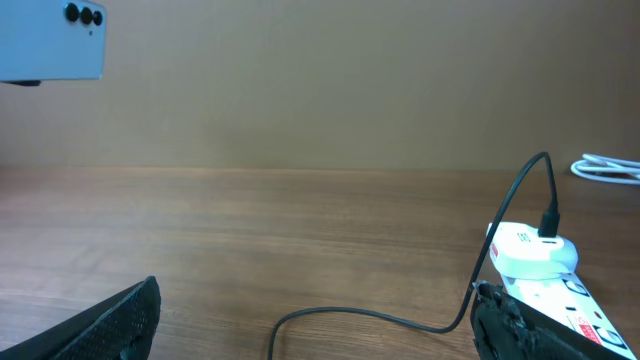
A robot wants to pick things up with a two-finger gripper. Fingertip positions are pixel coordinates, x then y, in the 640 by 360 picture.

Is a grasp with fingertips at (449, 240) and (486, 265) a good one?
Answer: No

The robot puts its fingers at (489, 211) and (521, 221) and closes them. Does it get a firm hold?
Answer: Yes

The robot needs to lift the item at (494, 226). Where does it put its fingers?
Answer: [[489, 213], [518, 223]]

